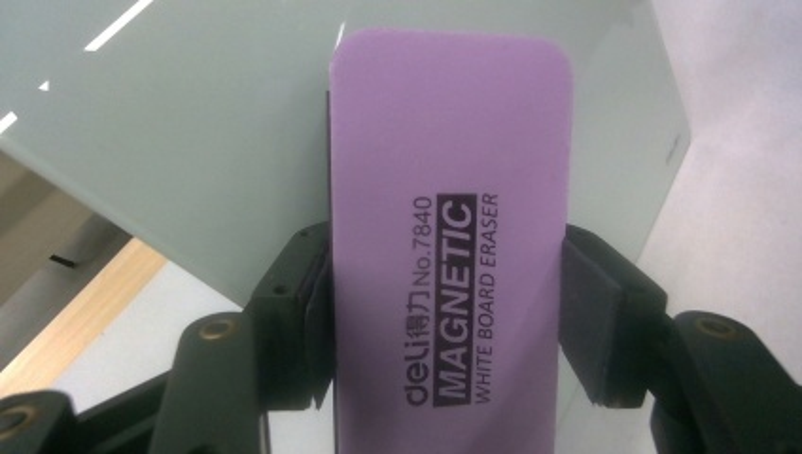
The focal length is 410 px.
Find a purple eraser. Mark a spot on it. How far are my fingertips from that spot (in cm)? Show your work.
Where the fingertips would meet: pixel (436, 254), depth ≈ 11.4 cm
Purple eraser: pixel (453, 101), depth ≈ 7.9 cm
Forward = object depth - fingertip depth = 7.9 - 11.4 = -3.5 cm
Right of the fingertips ≈ 0.0 cm
Down from the fingertips ≈ -3.2 cm
Total distance = √(forward² + right² + down²) = √((-3.5)² + 0.0² + (-3.2)²) = 4.7 cm
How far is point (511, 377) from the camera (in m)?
0.080
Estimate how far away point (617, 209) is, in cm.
19.3
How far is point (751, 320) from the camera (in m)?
0.183
